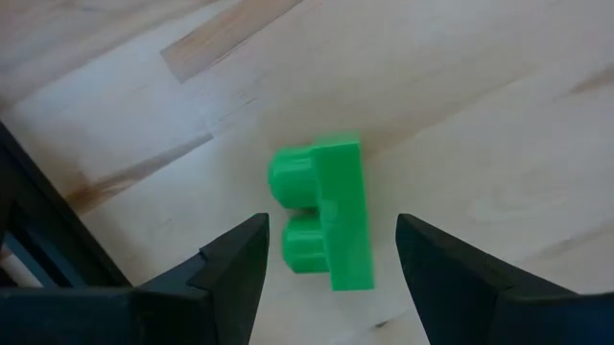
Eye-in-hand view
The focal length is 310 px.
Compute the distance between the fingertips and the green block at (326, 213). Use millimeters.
16 mm
